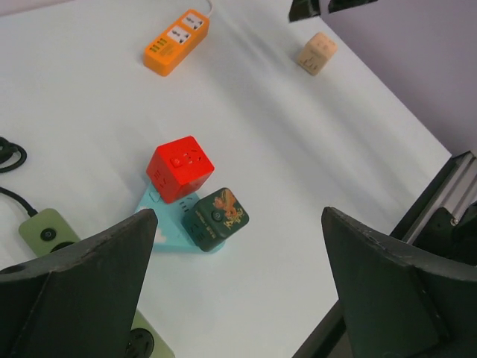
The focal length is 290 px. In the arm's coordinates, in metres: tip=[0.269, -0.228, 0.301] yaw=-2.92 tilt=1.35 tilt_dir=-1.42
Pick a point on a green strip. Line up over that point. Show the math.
Green strip: pixel (46, 233)
Going straight down, the gripper lands at: (181, 283)
Error right in the picture ≈ -0.169 m
Error up in the picture ≈ 0.049 m
Picture right, in the arm's axes = (cos(yaw), sin(yaw)) = (cos(-2.92), sin(-2.92)) = (-0.976, -0.220)
Picture up, in the arm's axes = (-sin(yaw), cos(yaw)) = (0.220, -0.976)
Move = error right × picture right + error up × picture up = -0.169 × (-0.976, -0.220) + 0.049 × (0.220, -0.976) = (0.176, -0.011) m
Goal = tip + move = (0.269, -0.228) + (0.176, -0.011) = (0.445, -0.239) m
Distance to move = √(0.176² + (-0.011)²) = 0.176 m
Lined up before the move (within 0.02 m)? 0.176 ≥ 0.02, so no
